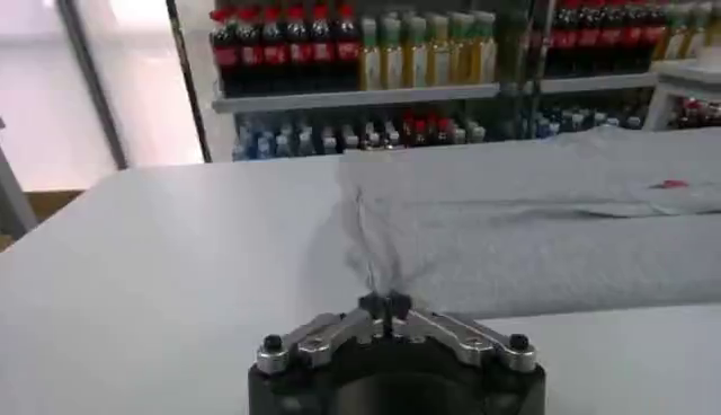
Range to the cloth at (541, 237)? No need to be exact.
29 cm
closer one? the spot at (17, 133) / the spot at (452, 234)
the spot at (452, 234)
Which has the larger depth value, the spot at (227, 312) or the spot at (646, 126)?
the spot at (646, 126)
